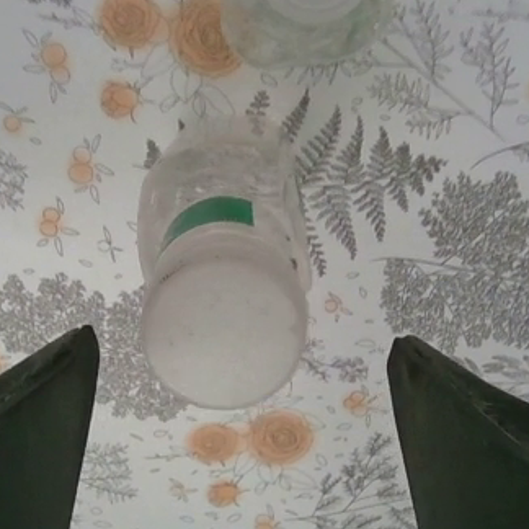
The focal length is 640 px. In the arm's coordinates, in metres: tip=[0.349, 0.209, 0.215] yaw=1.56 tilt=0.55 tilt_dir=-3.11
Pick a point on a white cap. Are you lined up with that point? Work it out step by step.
White cap: pixel (226, 309)
Going straight down, the gripper lands at: (242, 338)
Offset right in the image ≈ -0.004 m
Offset up in the image ≈ 0.007 m
Image right, in the arm's axes = (cos(yaw), sin(yaw)) = (cos(1.56), sin(1.56)) = (0.011, 1.000)
Image up, in the arm's axes = (-sin(yaw), cos(yaw)) = (-1.000, 0.011)
Move = offset right × image right + offset up × image up = -0.004 × (0.011, 1.000) + 0.007 × (-1.000, 0.011) = (-0.007, -0.004) m
Goal = tip + move = (0.349, 0.209) + (-0.007, -0.004) = (0.342, 0.205) m
Length of the move = √((-0.007)² + (-0.004)²) = 0.008 m
Lined up (within 0.02 m)? 0.008 < 0.02, so yes
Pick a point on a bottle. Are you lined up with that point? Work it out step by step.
Bottle: pixel (222, 255)
Going straight down, the gripper lands at: (242, 338)
Offset right in the image ≈ -0.005 m
Offset up in the image ≈ 0.019 m
Image right, in the arm's axes = (cos(yaw), sin(yaw)) = (cos(1.56), sin(1.56)) = (0.011, 1.000)
Image up, in the arm's axes = (-sin(yaw), cos(yaw)) = (-1.000, 0.011)
Move = offset right × image right + offset up × image up = -0.005 × (0.011, 1.000) + 0.019 × (-1.000, 0.011) = (-0.019, -0.005) m
Goal = tip + move = (0.349, 0.209) + (-0.019, -0.005) = (0.330, 0.204) m
Length of the move = √((-0.019)² + (-0.005)²) = 0.01965 m
Lined up (within 0.02 m)? 0.01965 < 0.02, so yes
